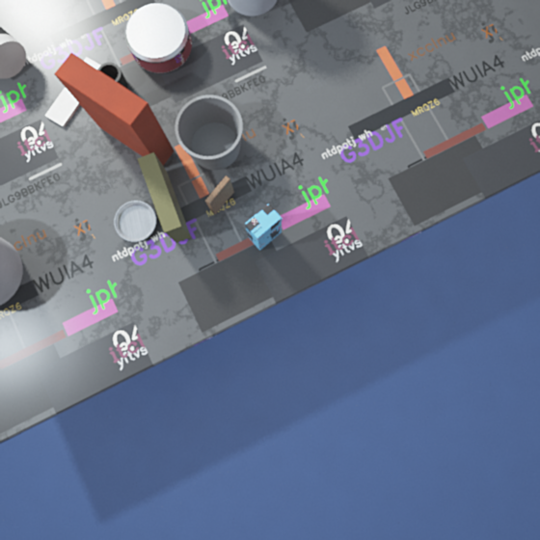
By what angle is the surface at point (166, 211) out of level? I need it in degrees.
0°
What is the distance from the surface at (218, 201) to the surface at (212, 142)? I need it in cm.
9.3 centimetres
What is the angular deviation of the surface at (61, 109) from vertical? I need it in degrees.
90°
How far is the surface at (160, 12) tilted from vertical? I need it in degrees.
90°
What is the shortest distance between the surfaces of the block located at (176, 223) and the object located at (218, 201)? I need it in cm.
3.7 centimetres
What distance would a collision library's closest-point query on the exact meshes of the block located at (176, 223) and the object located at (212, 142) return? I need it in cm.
3.2 centimetres
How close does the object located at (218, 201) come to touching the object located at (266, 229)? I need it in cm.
5.4 centimetres
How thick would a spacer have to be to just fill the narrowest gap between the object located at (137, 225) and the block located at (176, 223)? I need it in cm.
1.1 centimetres
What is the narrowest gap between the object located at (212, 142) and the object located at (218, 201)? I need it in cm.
2.3 centimetres
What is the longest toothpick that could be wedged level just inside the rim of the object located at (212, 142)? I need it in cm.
7.6 centimetres
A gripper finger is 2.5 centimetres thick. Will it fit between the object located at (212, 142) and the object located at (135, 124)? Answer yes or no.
no
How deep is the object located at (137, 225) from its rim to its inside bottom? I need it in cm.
0.7 centimetres
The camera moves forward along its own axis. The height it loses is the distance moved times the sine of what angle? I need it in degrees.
82°
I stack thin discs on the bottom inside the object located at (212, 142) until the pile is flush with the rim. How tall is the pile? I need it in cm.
5.5 centimetres
